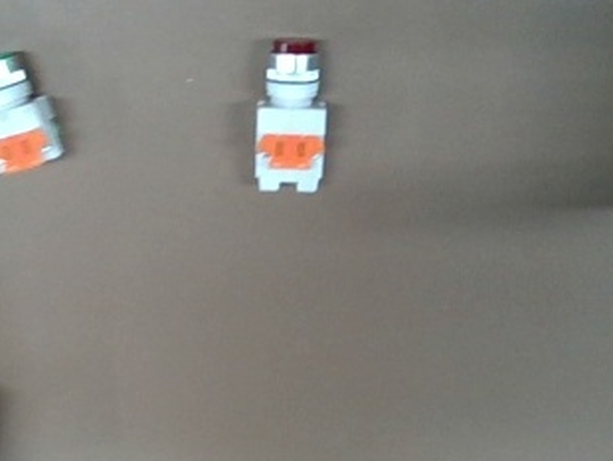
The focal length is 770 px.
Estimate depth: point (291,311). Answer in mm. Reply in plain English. Point (291,311) sits 490 mm from the camera.
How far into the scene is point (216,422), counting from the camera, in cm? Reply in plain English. Point (216,422) has a depth from the camera of 51.5 cm.
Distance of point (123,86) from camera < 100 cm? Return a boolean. True
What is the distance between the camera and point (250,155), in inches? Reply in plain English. The camera sees point (250,155) at a depth of 17.9 in.
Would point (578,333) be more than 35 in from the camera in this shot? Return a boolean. False
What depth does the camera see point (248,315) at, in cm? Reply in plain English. From the lens, point (248,315) is about 48.9 cm away.
